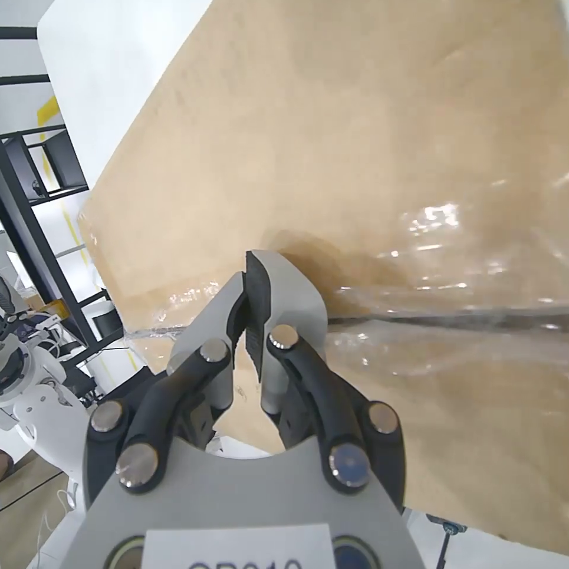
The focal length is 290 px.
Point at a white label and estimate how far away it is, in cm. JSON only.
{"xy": [285, 546], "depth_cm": 4.6}
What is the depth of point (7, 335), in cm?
28.2
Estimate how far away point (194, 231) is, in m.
0.15
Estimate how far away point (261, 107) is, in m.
0.10
